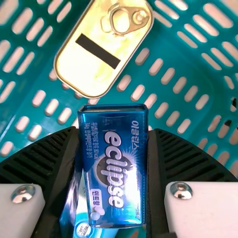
Could you work out the distance between the gold tin at (104, 46) and the blue box at (113, 174)? (Unit: inches) Leave out the unit.

4.5

Which is the more faraway one, the surface at (196, 19) or the blue box at (113, 174)?

surface at (196, 19)

Camera-to-gold tin at (104, 46) range? (Unit: inches) Leave out the unit.

6.8

Judging from the image, how far is the surface at (0, 128) from the surface at (222, 63)? (Unit: inches) Leave out the unit.

9.8

how far behind the surface at (29, 24), depth-wise, is the surface at (0, 128)? (Unit: inches) Leave out the unit.

2.5

For this photo, is the surface at (219, 167) or the surface at (34, 12) closer to the camera?

surface at (219, 167)

